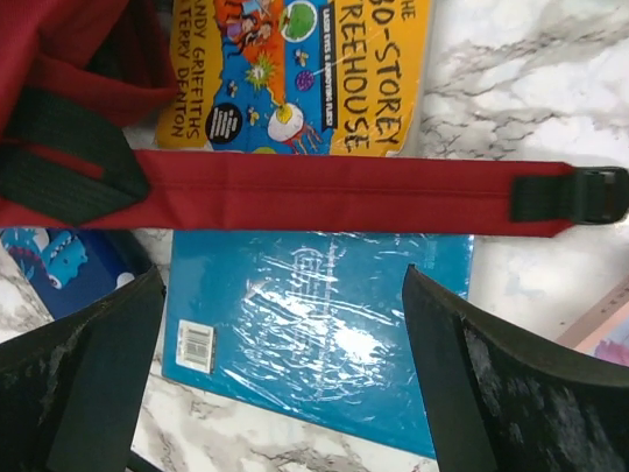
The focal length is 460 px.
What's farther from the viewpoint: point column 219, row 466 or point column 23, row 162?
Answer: point column 219, row 466
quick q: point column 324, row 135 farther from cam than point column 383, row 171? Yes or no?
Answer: yes
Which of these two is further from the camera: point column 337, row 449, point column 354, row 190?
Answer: point column 337, row 449
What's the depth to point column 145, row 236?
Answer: 38.6 cm
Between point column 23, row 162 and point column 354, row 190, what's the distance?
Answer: 16.5 cm
